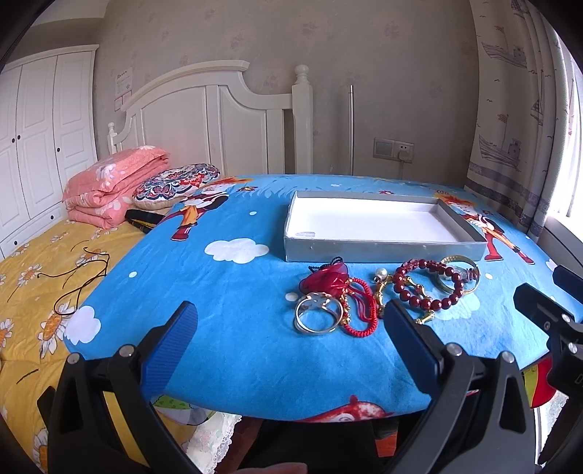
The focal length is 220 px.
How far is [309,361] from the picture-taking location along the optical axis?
0.154 m

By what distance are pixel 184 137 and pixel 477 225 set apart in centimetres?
128.2

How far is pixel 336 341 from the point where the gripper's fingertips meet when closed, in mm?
73

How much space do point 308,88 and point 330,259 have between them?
31.00 inches

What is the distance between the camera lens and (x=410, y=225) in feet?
1.102

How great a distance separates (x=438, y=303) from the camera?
6.88 inches

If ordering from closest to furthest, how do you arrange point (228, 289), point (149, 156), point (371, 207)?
point (228, 289) → point (371, 207) → point (149, 156)

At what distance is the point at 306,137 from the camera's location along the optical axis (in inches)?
33.38

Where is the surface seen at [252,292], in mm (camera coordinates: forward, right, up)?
(223, -39, -53)

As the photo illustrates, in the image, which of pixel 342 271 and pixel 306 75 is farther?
pixel 306 75

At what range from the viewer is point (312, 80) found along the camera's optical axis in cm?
77.4

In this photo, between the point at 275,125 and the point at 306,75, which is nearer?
the point at 306,75

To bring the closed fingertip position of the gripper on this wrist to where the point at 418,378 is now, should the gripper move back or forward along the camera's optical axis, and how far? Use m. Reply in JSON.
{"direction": "back", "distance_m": 0.065}

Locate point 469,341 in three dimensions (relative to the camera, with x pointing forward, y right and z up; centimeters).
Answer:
(14.3, 16.7, -9.4)

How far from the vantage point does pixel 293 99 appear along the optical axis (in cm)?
78.0

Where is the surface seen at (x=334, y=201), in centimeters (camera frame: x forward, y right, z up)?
(39.2, 7.8, 6.9)

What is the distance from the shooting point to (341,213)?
0.371 m

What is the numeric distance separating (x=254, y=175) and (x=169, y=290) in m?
0.438

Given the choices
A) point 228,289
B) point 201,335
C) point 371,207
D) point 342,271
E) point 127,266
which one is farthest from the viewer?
point 371,207

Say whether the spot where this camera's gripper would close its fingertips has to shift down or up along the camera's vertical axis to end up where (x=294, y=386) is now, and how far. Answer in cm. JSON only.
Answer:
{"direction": "down", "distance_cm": 6.9}

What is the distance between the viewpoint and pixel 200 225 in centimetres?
36.2

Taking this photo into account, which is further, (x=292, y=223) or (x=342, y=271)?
(x=292, y=223)

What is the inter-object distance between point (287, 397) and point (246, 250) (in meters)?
0.199

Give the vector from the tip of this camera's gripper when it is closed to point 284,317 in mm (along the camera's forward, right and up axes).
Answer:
(65, -6, -35)

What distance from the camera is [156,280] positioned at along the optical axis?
238 mm

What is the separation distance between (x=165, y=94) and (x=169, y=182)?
697 millimetres

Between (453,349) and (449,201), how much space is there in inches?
21.19
